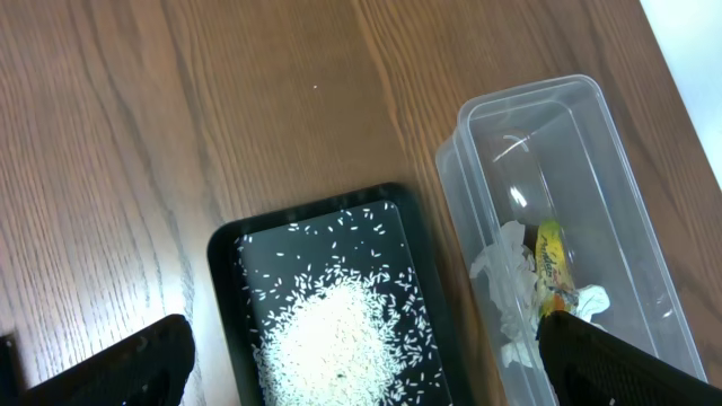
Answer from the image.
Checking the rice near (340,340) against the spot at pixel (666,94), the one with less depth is the rice near (340,340).
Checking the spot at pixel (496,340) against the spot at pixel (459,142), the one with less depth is the spot at pixel (459,142).
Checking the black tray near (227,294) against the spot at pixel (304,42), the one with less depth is the black tray near (227,294).
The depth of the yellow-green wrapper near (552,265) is 35.1cm.
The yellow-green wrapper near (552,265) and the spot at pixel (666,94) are 27.4cm apart.
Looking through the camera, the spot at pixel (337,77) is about 38.2cm away.
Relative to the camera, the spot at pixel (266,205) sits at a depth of 35.4cm.
